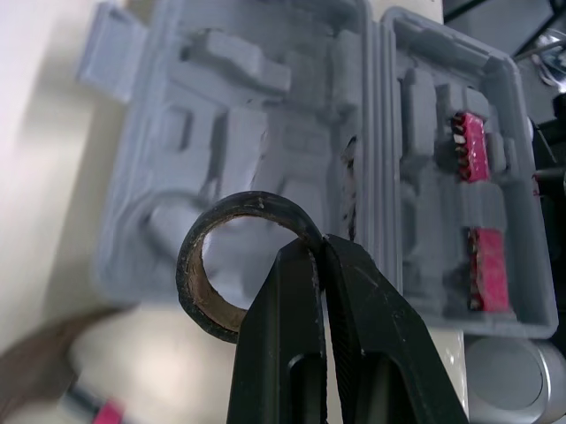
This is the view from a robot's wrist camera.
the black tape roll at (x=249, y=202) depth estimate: 83 mm
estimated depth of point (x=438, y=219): 197 mm
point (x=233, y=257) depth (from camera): 149 mm
